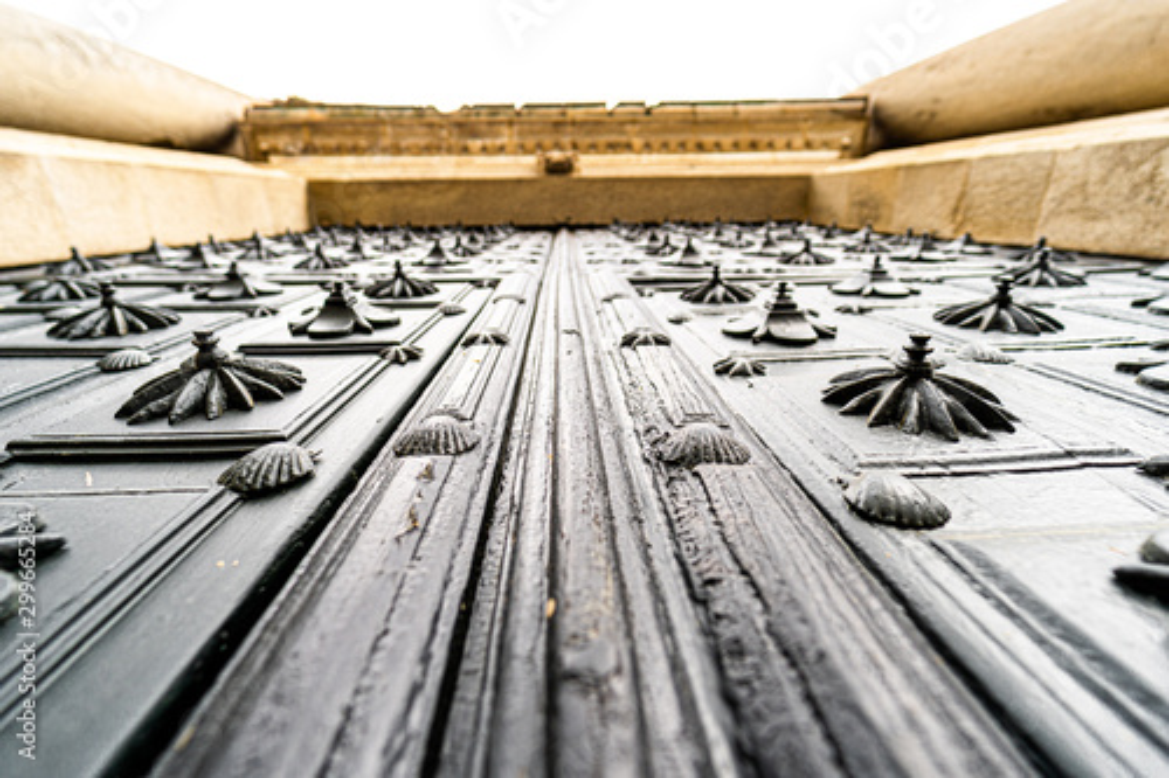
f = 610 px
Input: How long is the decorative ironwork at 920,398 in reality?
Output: 13.0 centimetres.
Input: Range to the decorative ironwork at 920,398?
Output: 41.6 centimetres.
